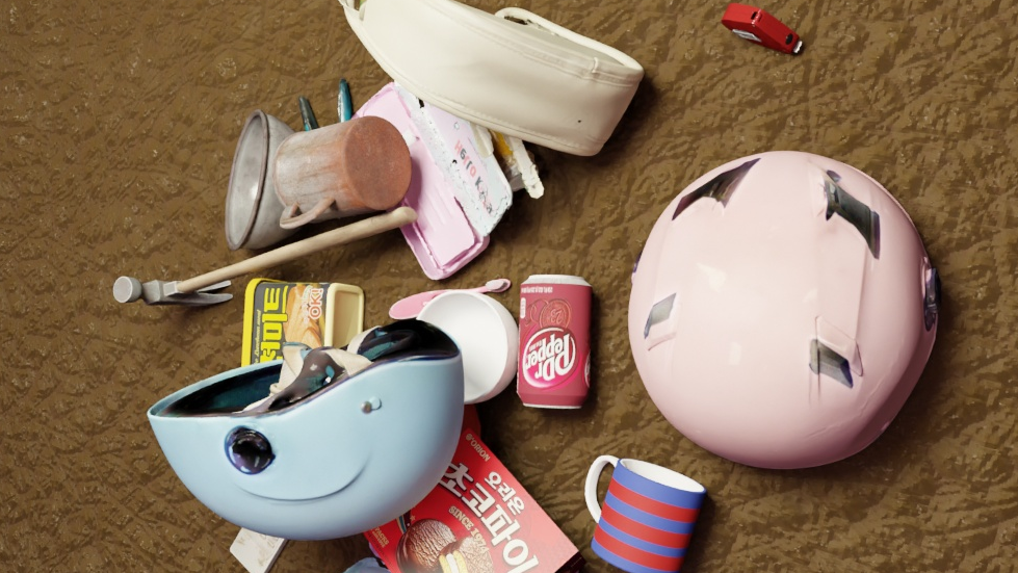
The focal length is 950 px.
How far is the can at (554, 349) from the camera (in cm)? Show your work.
Edges: (556, 274), (551, 409)
Actual size ≈ 11.9 cm
Size in the image = √((556 - 551)² + (409 - 274)²) = 135 px
Depth = focal length · actual size / size in the image = 950 · 11.9 / 135 = 83.7 cm
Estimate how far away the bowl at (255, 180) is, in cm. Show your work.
Edges: (261, 110), (259, 249)
Actual size ≈ 14.3 cm
Size in the image = √((261 - 259)² + (249 - 110)²) = 139 px
Depth = focal length · actual size / size in the image = 950 · 14.3 / 139 = 97.7 cm
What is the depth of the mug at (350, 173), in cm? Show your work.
Edges: (272, 184), (410, 156)
Actual size ≈ 13.1 cm
Size in the image = √((410 - 272)² + (184 - 156)²) = 141 px
Depth = focal length · actual size / size in the image = 950 · 13.1 / 141 = 88.3 cm
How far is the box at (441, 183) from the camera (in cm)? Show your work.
Edges: (391, 82), (477, 256)
Actual size ≈ 18.6 cm
Size in the image = √((477 - 391)² + (256 - 82)²) = 194 px
Depth = focal length · actual size / size in the image = 950 · 18.6 / 194 = 91.1 cm
